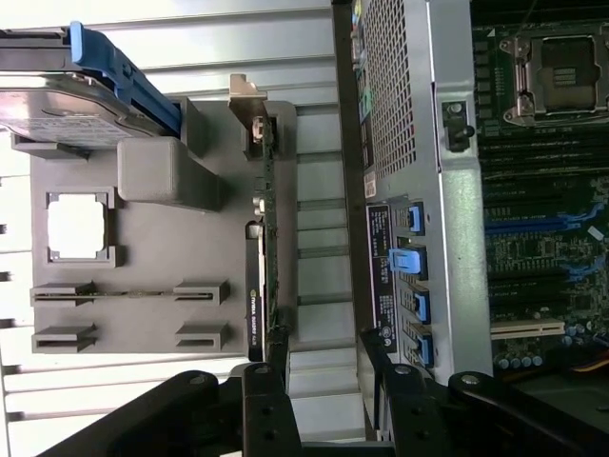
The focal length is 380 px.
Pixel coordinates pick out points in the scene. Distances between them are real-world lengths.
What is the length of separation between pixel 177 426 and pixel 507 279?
0.940ft

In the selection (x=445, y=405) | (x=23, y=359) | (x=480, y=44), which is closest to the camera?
(x=445, y=405)

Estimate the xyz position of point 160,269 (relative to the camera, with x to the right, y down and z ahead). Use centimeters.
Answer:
(-11.8, 3.0, 30.9)

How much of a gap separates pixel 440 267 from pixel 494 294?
7.07 inches

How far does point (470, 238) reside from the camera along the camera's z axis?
0.483 ft

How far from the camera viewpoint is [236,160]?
12.16 inches

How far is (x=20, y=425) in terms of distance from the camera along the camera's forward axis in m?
0.321

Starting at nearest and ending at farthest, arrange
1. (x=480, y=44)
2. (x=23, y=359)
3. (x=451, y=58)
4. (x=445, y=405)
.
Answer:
(x=445, y=405) < (x=451, y=58) < (x=480, y=44) < (x=23, y=359)

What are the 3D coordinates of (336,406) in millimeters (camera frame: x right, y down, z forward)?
(28, 149, 321)

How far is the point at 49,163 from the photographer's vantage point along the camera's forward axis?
11.99 inches

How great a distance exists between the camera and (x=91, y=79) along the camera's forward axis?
165 millimetres

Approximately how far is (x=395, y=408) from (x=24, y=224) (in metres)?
0.347

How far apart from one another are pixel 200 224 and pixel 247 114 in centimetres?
12.1

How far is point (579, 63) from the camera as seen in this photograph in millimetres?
293

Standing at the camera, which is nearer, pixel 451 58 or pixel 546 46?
pixel 451 58

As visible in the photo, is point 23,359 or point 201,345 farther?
point 23,359

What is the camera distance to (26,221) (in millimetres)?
313

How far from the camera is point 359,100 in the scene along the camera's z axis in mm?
295

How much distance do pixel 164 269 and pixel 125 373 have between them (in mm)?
98

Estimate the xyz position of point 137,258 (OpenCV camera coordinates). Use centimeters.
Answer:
(-13.7, 2.1, 30.8)

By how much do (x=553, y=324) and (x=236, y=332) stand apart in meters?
0.251

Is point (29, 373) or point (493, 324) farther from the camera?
point (29, 373)

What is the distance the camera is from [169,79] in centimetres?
31.2
